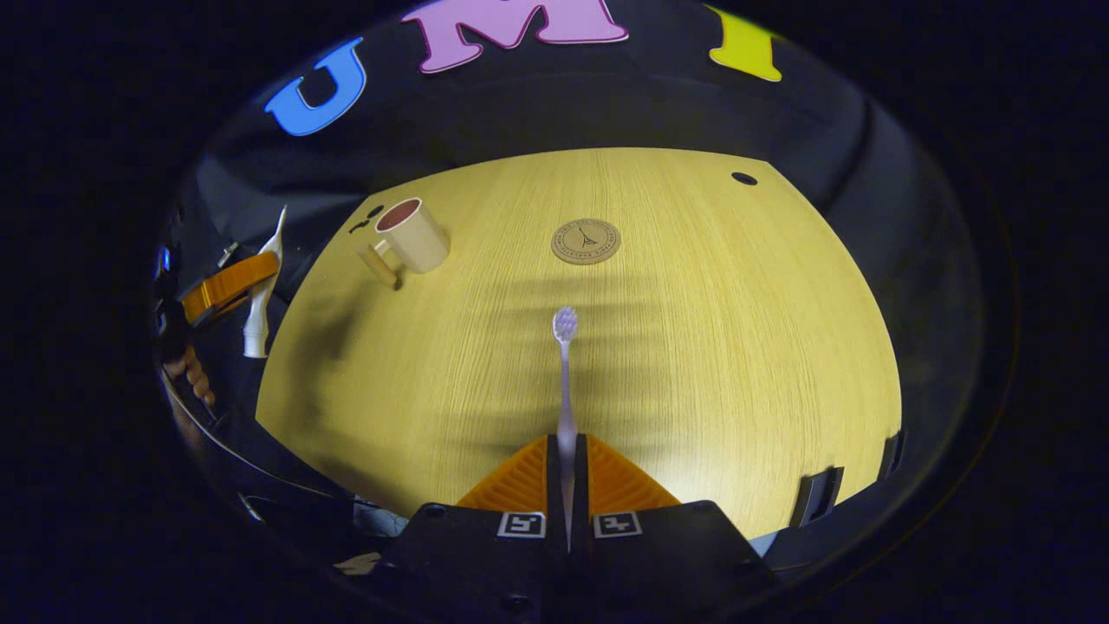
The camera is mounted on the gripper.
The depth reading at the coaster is 34.1 cm.
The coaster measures 8.6 cm across.
